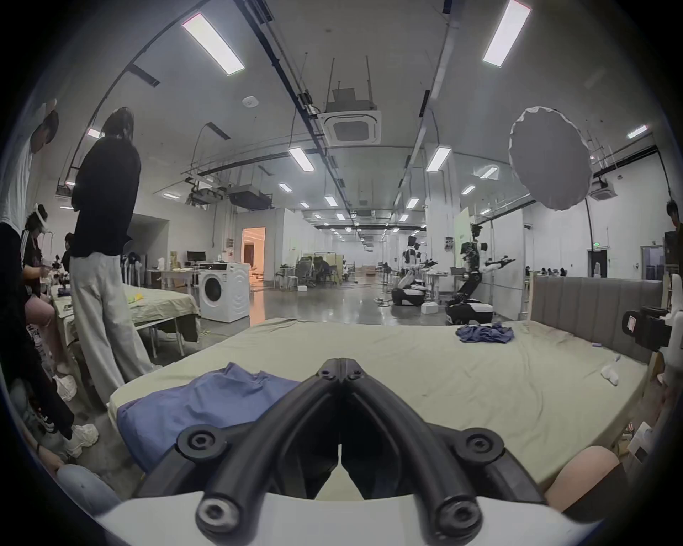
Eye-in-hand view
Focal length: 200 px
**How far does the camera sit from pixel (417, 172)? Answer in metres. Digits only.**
6.8

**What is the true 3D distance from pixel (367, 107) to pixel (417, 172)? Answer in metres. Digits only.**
5.0

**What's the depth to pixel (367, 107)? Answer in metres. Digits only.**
2.6

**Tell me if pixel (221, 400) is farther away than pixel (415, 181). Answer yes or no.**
no

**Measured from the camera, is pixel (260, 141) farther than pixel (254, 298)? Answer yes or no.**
yes

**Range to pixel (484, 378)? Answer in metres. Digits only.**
0.5

